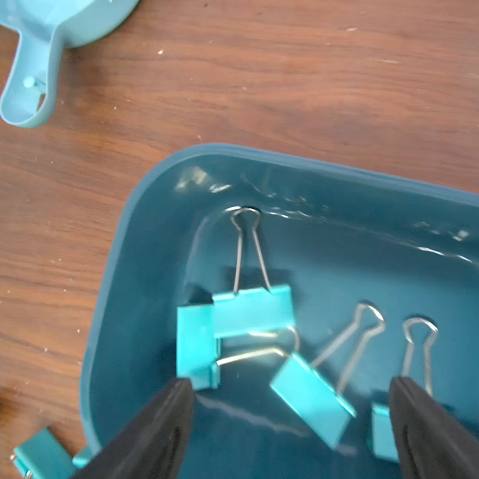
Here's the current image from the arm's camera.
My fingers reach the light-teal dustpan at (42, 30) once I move 0.199 metres to the left, 0.134 metres up and 0.209 metres forward.
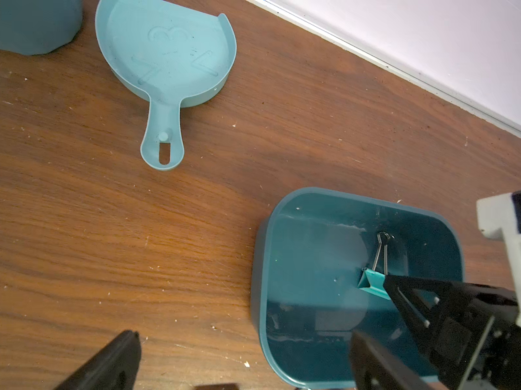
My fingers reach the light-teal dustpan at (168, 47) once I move 0.084 metres to the left, 0.129 metres up and 0.241 metres forward.
